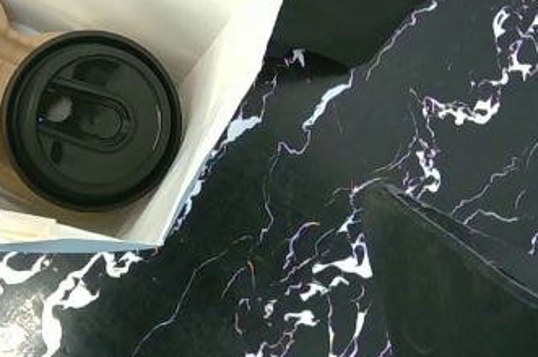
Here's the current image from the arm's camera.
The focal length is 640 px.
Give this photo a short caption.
Black lid in a white box on dark marble

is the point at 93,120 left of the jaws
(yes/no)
yes

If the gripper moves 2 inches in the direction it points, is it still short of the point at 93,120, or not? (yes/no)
yes

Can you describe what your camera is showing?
A round black lid sits inside an open white box on a black marble-patterned surface with white veins, with dark gripper fingers at the edges of the view.

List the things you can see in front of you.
Black round lid, white open box, black marbled surface, dark gripper fingers

